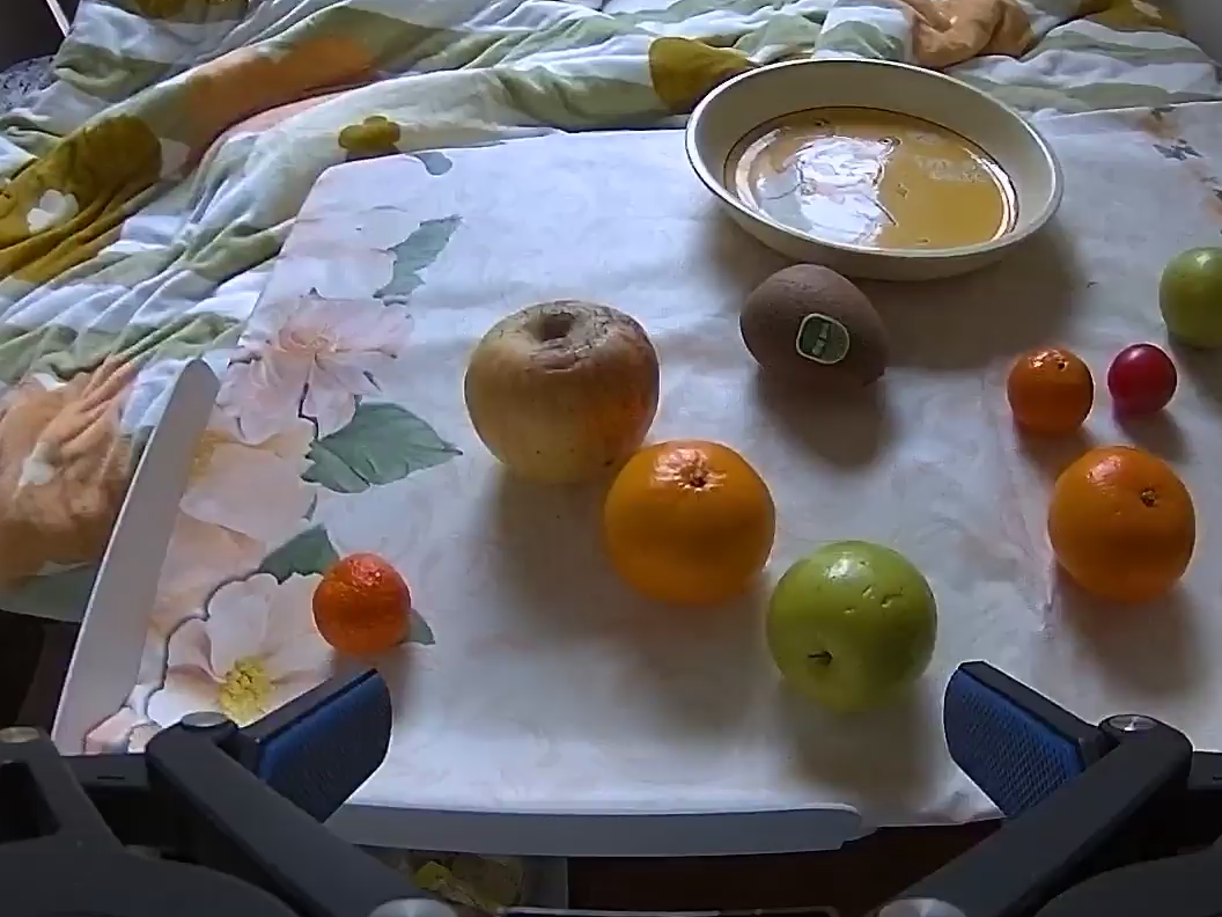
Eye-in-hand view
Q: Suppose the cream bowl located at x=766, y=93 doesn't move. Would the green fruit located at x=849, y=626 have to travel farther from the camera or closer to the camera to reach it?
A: farther
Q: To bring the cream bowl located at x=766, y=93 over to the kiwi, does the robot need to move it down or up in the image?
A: down
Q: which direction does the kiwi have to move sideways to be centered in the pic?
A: left
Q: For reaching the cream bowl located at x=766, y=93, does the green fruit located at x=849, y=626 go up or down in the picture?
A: up
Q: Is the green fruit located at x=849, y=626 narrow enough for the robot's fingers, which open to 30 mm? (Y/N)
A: N.
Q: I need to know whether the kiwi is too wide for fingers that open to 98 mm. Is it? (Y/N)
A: N.
